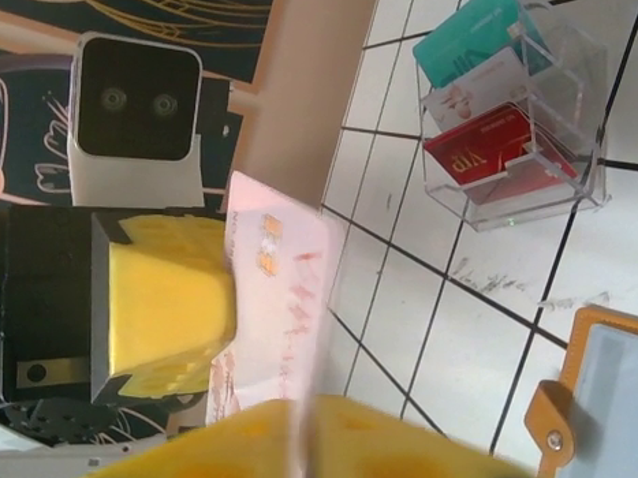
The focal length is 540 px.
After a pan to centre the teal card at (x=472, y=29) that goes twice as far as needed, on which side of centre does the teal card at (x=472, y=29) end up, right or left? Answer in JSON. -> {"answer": "left"}
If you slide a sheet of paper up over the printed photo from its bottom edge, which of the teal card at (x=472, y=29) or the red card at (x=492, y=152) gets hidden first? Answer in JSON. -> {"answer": "the red card"}
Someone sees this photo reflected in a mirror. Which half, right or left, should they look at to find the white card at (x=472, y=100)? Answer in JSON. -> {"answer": "left"}
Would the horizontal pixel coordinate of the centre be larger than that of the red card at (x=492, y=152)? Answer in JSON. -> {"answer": "no"}
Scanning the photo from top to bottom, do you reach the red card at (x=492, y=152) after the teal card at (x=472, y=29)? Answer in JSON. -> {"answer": "yes"}
